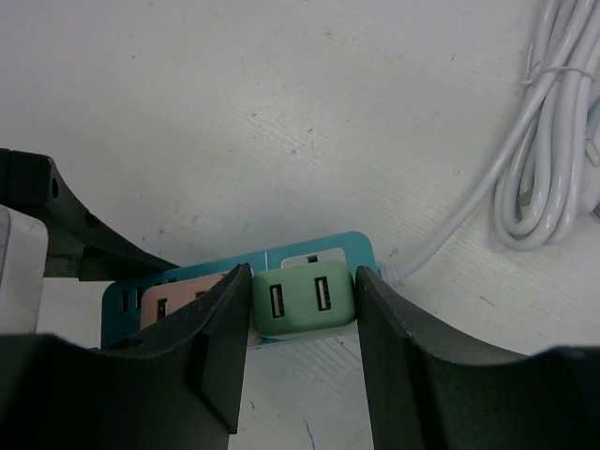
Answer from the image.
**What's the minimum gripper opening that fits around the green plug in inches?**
roughly 0.9 inches

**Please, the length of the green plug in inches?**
I make the green plug about 1.5 inches.

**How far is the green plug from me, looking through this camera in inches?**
Around 5.3 inches.

